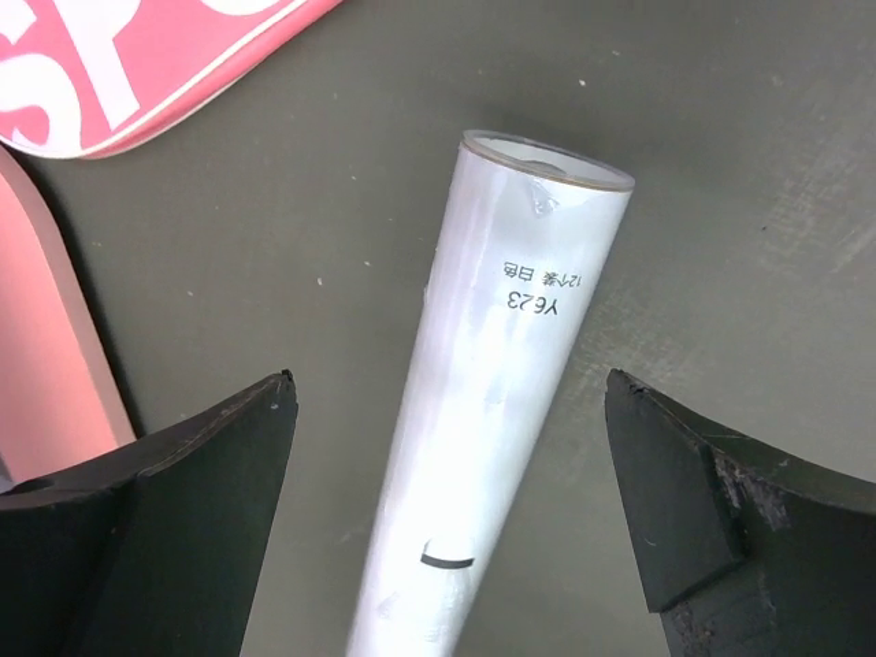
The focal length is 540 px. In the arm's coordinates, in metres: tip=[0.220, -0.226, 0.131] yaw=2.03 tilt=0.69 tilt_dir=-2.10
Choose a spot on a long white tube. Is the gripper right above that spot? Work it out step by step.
Long white tube: pixel (534, 215)
Spot straight below the gripper: (500, 351)
Gap right in the picture ≈ 0.011 m
Gap up in the picture ≈ 0.046 m
Picture right, in the arm's axes = (cos(yaw), sin(yaw)) = (cos(2.03), sin(2.03)) = (-0.443, 0.896)
Picture up, in the arm's axes = (-sin(yaw), cos(yaw)) = (-0.896, -0.443)
Move = gap right × picture right + gap up × picture up = 0.011 × (-0.443, 0.896) + 0.046 × (-0.896, -0.443) = (-0.046, -0.011) m
New position = tip + move = (0.220, -0.226) + (-0.046, -0.011) = (0.174, -0.237) m
Length of the move = √((-0.046)² + (-0.011)²) = 0.047 m
Lined up (within 0.02 m)? 0.047 ≥ 0.02, so no
